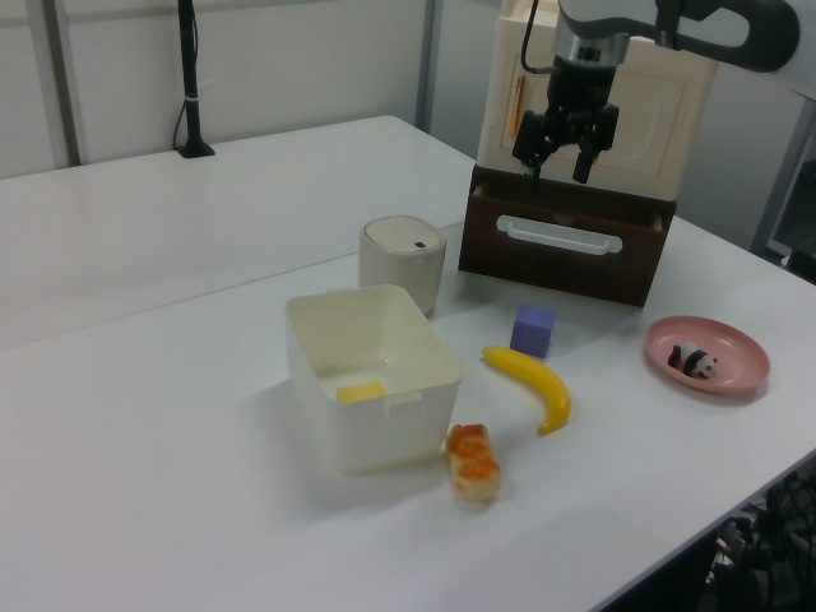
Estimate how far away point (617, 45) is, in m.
0.89
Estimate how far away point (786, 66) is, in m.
0.65
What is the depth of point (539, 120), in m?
0.93
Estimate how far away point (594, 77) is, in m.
0.91
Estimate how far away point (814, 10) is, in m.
0.63
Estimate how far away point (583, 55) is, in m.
0.89
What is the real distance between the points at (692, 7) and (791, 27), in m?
0.09
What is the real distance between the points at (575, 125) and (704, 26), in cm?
28.9
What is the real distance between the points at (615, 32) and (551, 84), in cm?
19.4
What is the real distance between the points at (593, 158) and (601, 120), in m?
0.05
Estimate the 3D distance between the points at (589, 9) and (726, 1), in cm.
13.6
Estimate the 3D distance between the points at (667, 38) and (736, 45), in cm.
6.6
